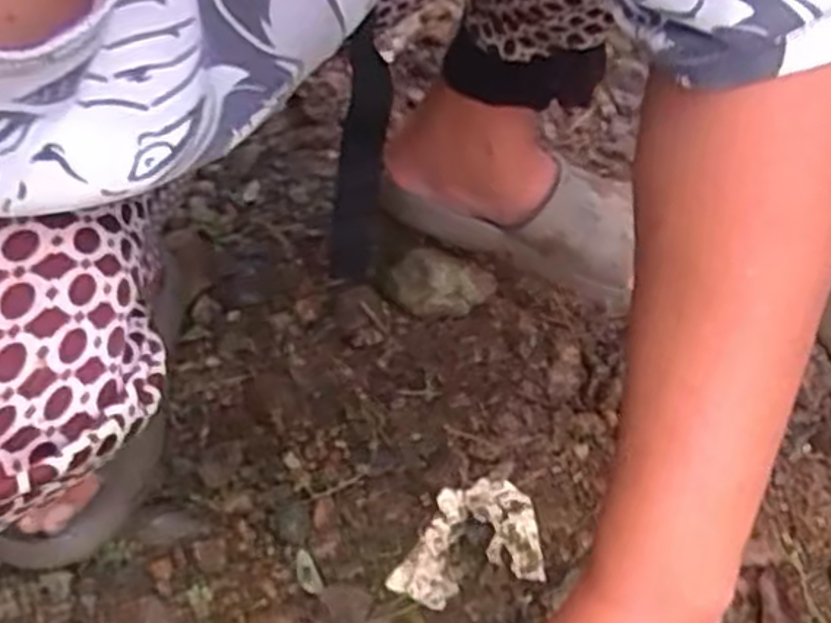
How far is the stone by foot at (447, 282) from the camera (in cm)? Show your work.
Edge pixels: (390, 266), (482, 304)
Real size ~ 7.0 cm
Apparent size = sqrt((482 - 390)**2 + (304 - 266)**2) = 100 px
Focal length ~ 940 px
Depth = focal length * real size / apparent size = 940 * 7.0 / 100 = 65.8 cm
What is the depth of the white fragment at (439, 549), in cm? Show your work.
Edge pixels: (385, 581), (540, 538)
Real size ~ 9.5 cm
Apparent size = sqrt((540 - 385)**2 + (581 - 538)**2) = 161 px
Depth = focal length * real size / apparent size = 940 * 9.5 / 161 = 55.5 cm
